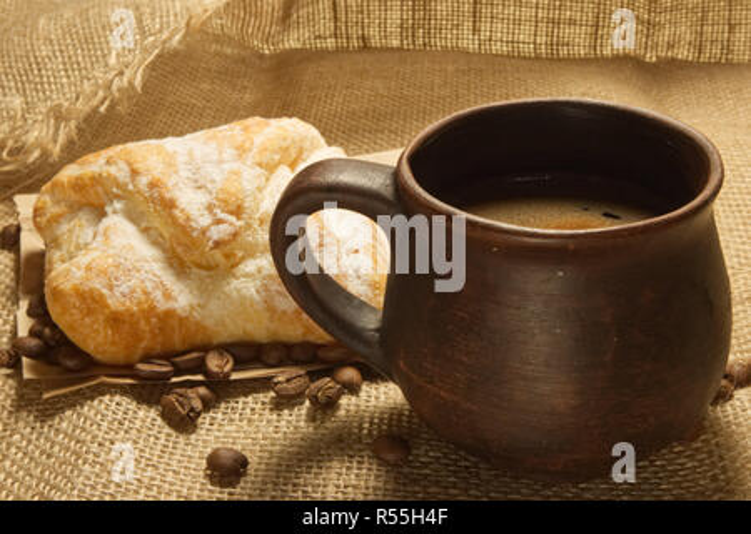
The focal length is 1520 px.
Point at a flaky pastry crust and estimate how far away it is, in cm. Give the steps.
Pixel: (187, 242)
Opposite edges: (47, 266), (367, 222)
Span in the image = √((367 − 47)² + (266 − 222)²) = 323 px
Physical span ≈ 11.0 cm
Distance from the camera = focal length × physical span ÷ span in the image = 1520 × 11.0 ÷ 323 = 51.8 cm
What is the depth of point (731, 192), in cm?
59.6
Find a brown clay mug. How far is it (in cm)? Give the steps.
Pixel: (541, 291)
Opposite edges: (274, 214), (728, 341)
Span in the image = √((728 − 274)² + (341 − 214)²) = 471 px
Physical span ≈ 12.5 cm
Distance from the camera = focal length × physical span ÷ span in the image = 1520 × 12.5 ÷ 471 = 40.3 cm
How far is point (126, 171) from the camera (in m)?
0.525
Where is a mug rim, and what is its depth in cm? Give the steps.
Pixel: (558, 232)
Opposite edges: (398, 172), (721, 176)
Span in the image = √((721 − 398)² + (176 − 172)²) = 323 px
Physical span ≈ 8.4 cm
Distance from the camera = focal length × physical span ÷ span in the image = 1520 × 8.4 ÷ 323 = 39.5 cm
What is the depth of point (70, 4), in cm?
69.2
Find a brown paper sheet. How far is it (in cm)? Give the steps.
Pixel: (100, 374)
Opposite edges: (17, 324), (394, 161)
Span in the image = √((394 − 17)² + (324 − 161)²) = 411 px
Physical span ≈ 13.7 cm
Distance from the camera = focal length × physical span ÷ span in the image = 1520 × 13.7 ÷ 411 = 50.7 cm
